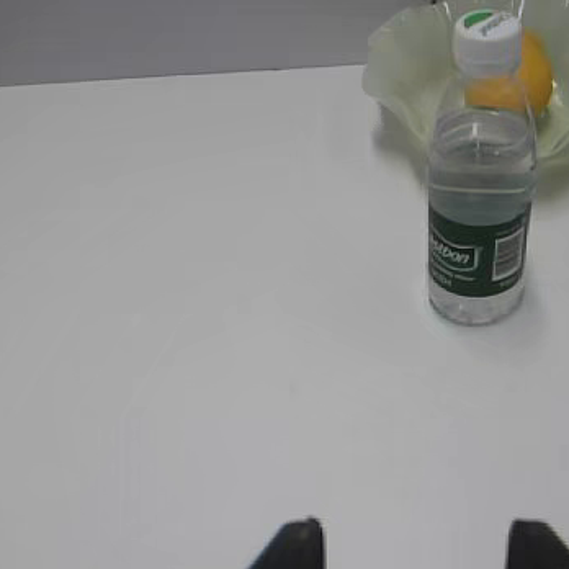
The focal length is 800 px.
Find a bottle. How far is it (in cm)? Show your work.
Pixel: (483, 146)
Opposite edges: (429, 167), (535, 167)
Size in pixels = 535 − 429 = 106 px
True size ≈ 5.5 cm
Depth = focal length × true size ÷ size in pixels = 800 × 5.5 ÷ 106 = 41.5 cm
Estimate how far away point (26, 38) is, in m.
0.655
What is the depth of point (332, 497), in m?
0.405
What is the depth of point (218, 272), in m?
0.521
